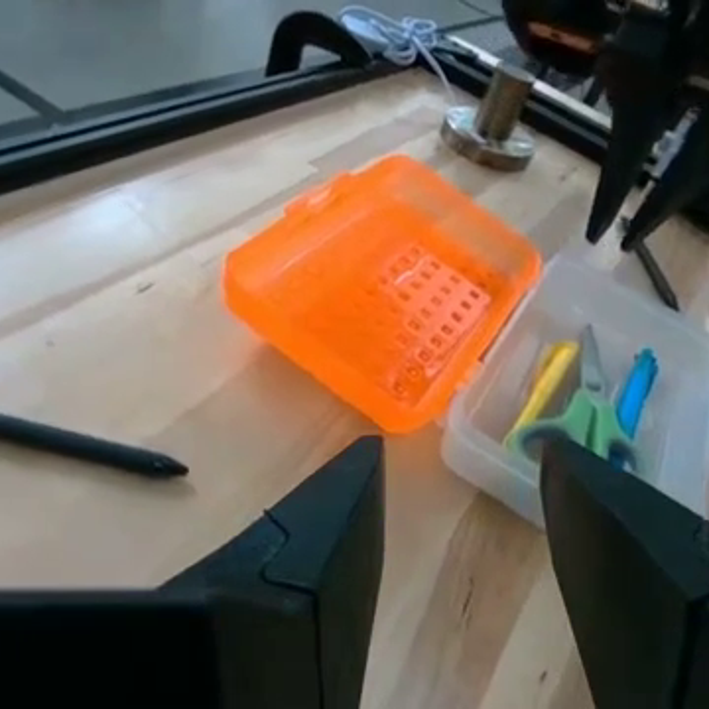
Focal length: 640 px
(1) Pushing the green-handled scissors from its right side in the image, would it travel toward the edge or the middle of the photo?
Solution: the middle
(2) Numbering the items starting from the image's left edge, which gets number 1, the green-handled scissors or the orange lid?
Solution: the orange lid
